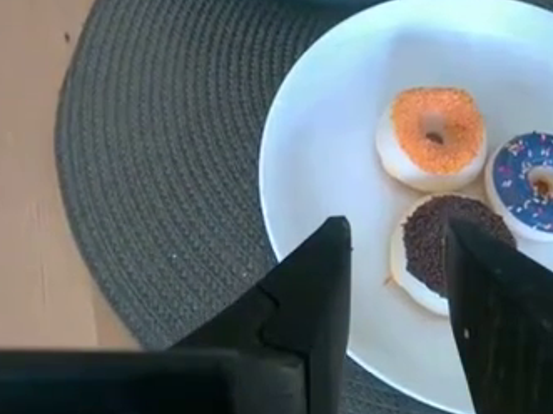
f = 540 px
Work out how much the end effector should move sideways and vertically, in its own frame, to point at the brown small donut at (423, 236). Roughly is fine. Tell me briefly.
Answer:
You'd move 0.02 m right and 0.04 m down.
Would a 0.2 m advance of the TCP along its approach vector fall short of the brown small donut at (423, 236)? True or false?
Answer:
false
